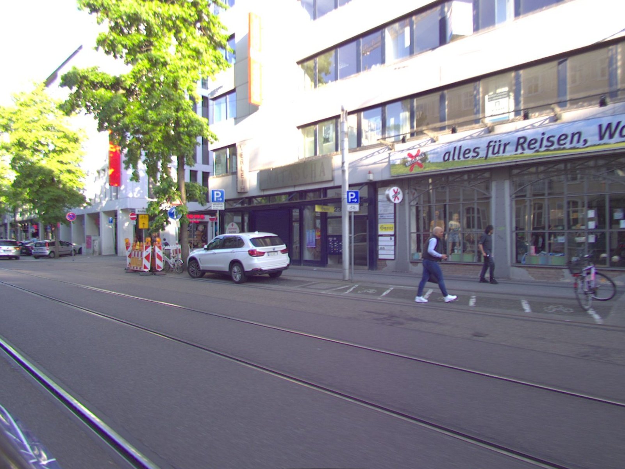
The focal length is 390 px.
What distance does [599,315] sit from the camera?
711cm

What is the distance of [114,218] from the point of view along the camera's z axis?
3608 cm

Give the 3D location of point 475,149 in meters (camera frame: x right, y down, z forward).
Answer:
(5.44, -2.75, 12.75)

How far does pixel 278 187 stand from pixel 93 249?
78.2ft

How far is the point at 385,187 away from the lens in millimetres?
15886

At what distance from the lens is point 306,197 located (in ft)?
62.2

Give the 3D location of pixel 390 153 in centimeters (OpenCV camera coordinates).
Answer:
(307, -306, 1507)

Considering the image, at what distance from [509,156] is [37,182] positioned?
33473 millimetres

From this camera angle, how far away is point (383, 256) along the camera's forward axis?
15994mm

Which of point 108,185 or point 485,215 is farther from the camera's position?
point 108,185

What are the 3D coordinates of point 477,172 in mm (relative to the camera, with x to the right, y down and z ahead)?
(6059, -2186, 14039)

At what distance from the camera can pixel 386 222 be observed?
15.9m

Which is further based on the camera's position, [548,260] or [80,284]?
[80,284]

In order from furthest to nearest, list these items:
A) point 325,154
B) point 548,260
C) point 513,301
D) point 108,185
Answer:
point 108,185, point 325,154, point 548,260, point 513,301

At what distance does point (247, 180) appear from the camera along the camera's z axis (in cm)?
2128

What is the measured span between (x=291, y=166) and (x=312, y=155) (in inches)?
45.6

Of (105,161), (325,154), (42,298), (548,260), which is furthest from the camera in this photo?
(105,161)

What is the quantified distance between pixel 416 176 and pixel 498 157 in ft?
9.73

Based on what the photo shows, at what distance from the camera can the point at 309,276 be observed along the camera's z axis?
49.1 ft

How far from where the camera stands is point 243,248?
13617 mm

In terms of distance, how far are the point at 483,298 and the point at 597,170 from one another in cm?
779

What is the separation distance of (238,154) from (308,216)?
560cm

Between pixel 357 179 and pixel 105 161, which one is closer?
pixel 357 179
